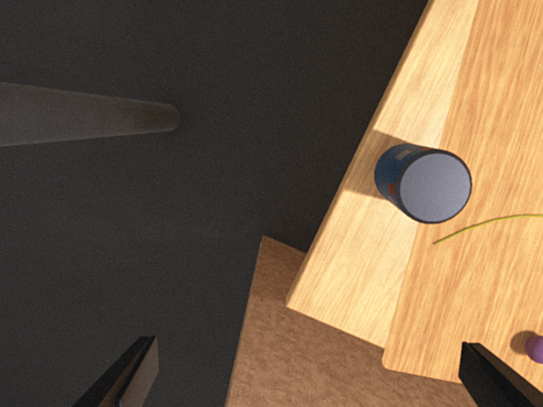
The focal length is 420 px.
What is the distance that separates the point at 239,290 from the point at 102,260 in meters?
0.518

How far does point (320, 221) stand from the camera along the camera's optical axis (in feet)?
4.897

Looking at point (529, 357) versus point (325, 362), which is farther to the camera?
point (325, 362)

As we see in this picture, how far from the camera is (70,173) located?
1.493 meters

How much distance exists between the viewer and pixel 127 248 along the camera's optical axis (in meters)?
1.540

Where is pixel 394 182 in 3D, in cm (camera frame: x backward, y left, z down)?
(-41.4, -12.0, -2.0)

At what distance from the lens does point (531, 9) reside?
472 millimetres

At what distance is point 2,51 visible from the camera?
1420mm

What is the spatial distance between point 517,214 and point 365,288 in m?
0.206

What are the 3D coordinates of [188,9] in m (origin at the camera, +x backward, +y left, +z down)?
(-1.372, 0.269, -0.631)

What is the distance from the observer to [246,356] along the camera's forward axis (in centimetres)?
74.5

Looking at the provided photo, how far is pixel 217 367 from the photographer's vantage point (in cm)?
161.9

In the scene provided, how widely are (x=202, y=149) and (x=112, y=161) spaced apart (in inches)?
12.67

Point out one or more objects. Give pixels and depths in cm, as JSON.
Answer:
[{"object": "ball", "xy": [534, 348], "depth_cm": 52.1}, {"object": "can", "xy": [423, 182], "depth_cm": 40.4}]

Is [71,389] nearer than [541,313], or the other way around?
[541,313]

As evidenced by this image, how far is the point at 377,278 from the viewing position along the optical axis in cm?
54.0

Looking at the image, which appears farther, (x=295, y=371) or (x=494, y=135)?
(x=295, y=371)

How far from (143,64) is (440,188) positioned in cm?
125.1
